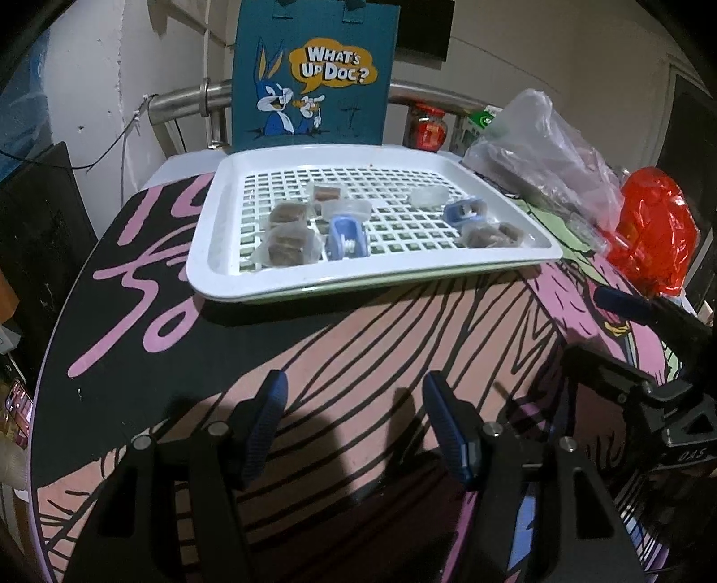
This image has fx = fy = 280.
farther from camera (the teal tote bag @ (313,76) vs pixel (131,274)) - The teal tote bag @ (313,76).
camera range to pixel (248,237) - 203 mm.
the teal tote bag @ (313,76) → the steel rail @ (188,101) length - 235 mm.
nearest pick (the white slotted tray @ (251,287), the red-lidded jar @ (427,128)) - The white slotted tray.
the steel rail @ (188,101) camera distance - 327 mm.
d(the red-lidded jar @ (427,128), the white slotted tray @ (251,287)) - 520 mm.
